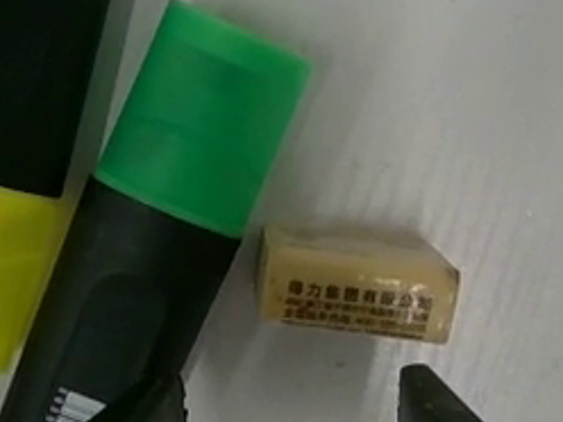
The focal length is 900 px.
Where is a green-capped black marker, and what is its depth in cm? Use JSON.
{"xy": [169, 198], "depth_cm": 14.5}
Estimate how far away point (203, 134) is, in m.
0.14
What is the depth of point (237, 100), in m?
0.14
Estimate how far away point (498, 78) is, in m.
0.17
